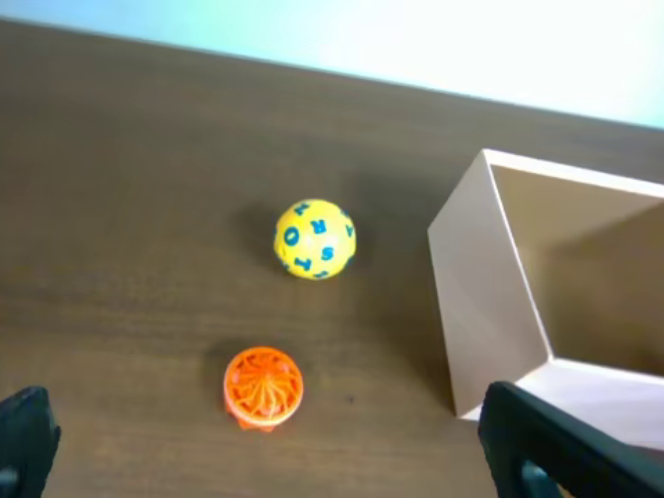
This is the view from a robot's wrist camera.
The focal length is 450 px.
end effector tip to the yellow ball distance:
245mm
